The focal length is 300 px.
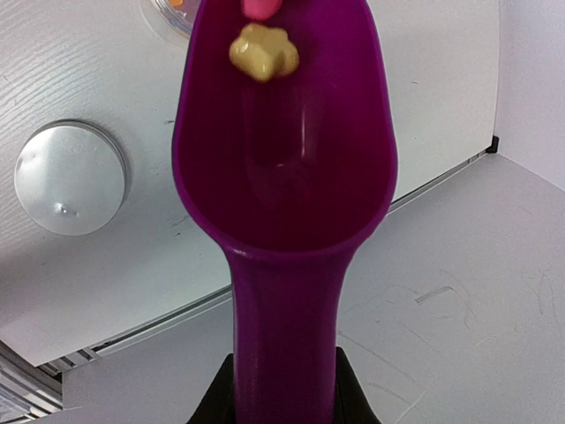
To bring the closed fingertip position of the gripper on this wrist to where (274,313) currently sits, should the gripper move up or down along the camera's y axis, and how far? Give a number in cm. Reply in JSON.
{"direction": "up", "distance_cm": 3.1}

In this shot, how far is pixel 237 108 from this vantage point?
0.102 m

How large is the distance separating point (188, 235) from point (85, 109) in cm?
13.2

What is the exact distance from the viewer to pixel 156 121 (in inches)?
7.57

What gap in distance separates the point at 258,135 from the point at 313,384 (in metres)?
0.083

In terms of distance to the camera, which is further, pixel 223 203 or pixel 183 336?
pixel 183 336

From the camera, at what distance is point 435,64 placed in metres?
0.268

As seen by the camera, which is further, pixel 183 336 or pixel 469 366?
pixel 183 336

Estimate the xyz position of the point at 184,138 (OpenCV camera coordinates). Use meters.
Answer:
(-0.024, -0.020, 0.076)

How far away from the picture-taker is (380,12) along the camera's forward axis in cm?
21.5

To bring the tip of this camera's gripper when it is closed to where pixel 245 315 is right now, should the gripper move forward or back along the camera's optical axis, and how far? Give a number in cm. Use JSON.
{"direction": "back", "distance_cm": 3.0}

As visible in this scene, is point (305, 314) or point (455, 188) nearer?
point (305, 314)

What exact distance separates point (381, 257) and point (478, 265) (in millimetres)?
116

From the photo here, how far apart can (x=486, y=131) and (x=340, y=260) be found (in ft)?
1.482

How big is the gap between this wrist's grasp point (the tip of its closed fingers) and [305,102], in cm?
9.7

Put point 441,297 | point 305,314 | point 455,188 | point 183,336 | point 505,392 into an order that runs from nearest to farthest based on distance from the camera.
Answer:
point 305,314 → point 505,392 → point 441,297 → point 183,336 → point 455,188

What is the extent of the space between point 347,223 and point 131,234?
202 millimetres

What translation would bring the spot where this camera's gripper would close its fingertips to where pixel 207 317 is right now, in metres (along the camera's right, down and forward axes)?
(-0.075, 0.064, 0.224)

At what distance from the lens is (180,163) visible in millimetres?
71

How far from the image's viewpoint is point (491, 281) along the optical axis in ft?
0.874

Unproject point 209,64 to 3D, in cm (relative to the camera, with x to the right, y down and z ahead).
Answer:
(-2.2, -4.8, 8.9)

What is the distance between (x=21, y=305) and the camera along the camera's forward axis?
0.668ft

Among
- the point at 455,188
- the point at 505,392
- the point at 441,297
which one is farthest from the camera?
the point at 455,188

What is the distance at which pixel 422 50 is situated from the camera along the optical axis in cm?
25.4

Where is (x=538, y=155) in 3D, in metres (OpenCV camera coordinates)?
(0.407, -0.088, 0.342)

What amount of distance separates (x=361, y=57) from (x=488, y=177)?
0.415 m

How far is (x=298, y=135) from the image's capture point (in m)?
0.113
